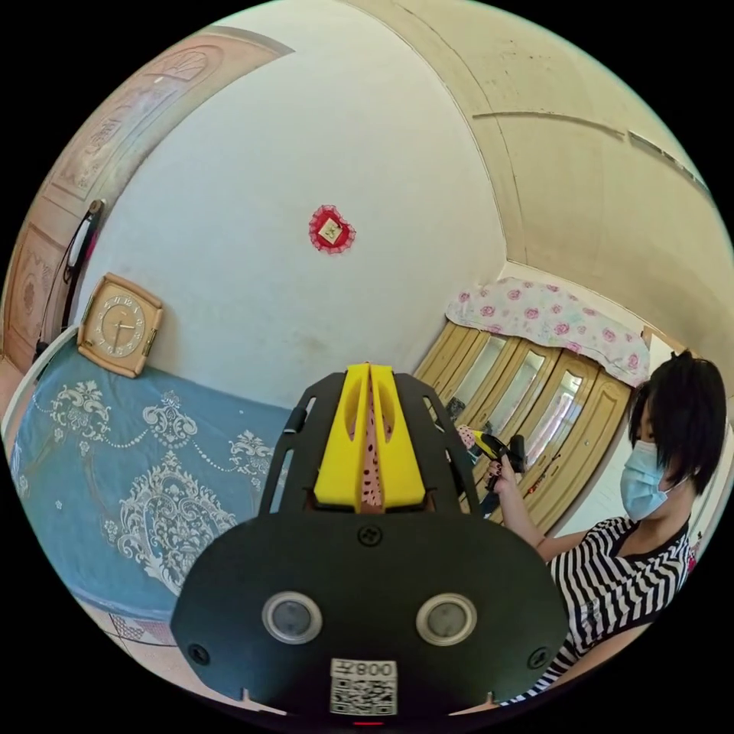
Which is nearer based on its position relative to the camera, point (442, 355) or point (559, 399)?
point (559, 399)

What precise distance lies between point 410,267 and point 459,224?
0.700 m

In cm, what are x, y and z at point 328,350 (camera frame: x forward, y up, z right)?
(133.8, 14.4, -26.0)

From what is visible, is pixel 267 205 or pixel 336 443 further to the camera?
pixel 267 205

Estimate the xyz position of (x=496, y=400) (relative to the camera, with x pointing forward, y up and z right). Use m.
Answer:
(1.547, -0.215, 1.021)

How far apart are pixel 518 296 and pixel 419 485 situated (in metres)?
2.165

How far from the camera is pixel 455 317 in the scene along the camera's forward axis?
1.899m

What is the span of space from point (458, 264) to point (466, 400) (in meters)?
1.230

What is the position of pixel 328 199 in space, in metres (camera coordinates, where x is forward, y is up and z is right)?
(0.858, 0.864, -0.205)

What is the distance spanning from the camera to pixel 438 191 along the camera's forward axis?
119.1 cm

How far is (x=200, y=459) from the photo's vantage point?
0.586m

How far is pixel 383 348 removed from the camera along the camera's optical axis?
1.650m

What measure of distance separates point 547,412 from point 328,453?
73.32 inches

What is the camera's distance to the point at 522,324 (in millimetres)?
1516

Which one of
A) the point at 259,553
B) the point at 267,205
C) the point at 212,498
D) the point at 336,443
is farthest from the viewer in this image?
the point at 267,205

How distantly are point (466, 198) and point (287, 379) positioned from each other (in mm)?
2057

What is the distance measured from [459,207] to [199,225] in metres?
1.836

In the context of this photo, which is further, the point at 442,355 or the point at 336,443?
the point at 442,355

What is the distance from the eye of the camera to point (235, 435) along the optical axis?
82.2cm

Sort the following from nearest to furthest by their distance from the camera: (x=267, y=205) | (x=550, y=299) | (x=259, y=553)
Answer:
(x=259, y=553) < (x=267, y=205) < (x=550, y=299)

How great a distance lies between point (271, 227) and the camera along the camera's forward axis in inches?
30.91

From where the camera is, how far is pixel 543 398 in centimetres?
133.8

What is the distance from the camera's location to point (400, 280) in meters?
1.422
